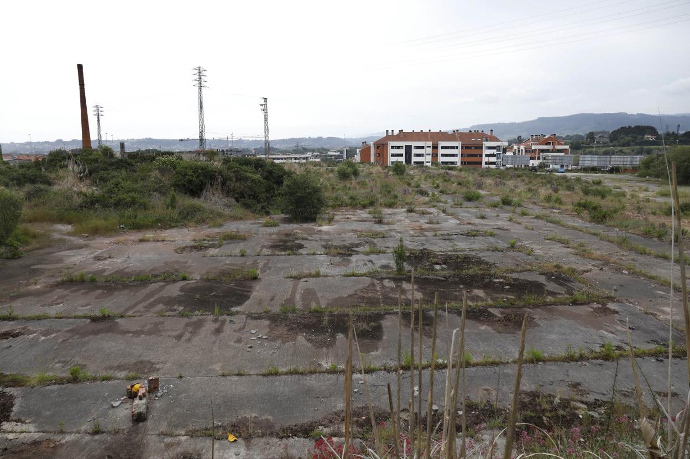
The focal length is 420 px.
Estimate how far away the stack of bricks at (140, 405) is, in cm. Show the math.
Edge pixels: (140, 383), (138, 422)
Real size ≈ 39.4 cm
Apparent size = √((140 - 138)² + (422 - 383)²) = 39 px
Distance = focal length · real size / apparent size = 420 · 39.4 / 39 = 424.3 cm
